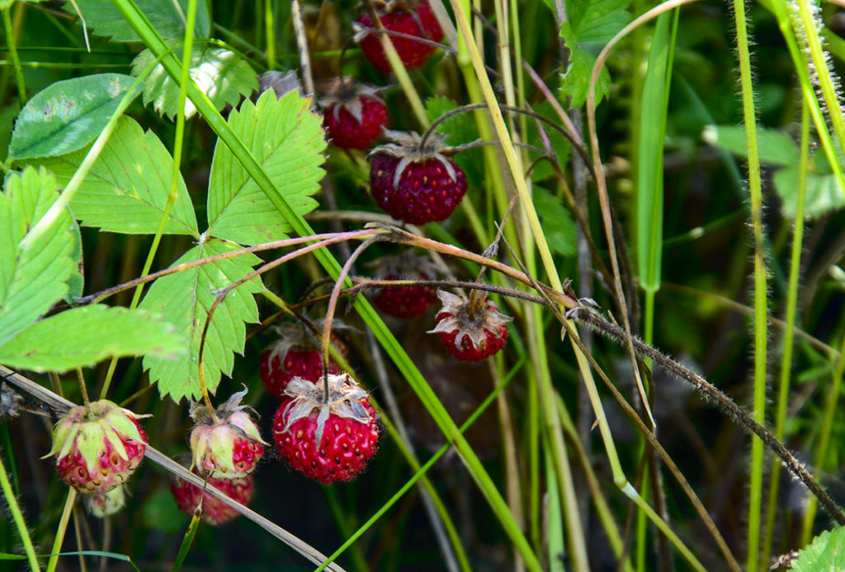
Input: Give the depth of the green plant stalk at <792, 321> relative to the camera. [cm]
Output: The green plant stalk at <792, 321> has a depth from the camera of 16.0cm.
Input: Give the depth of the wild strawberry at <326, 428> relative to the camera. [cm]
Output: The wild strawberry at <326, 428> has a depth from the camera of 13.8cm.
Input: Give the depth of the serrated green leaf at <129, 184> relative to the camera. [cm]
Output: The serrated green leaf at <129, 184> has a depth from the camera of 14.7cm.
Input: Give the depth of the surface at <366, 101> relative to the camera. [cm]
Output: The surface at <366, 101> has a depth from the camera of 17.3cm.
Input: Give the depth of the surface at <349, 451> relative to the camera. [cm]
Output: The surface at <349, 451> has a depth from the camera of 13.8cm.
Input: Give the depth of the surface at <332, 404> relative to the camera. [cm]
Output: The surface at <332, 404> has a depth from the camera of 13.9cm.
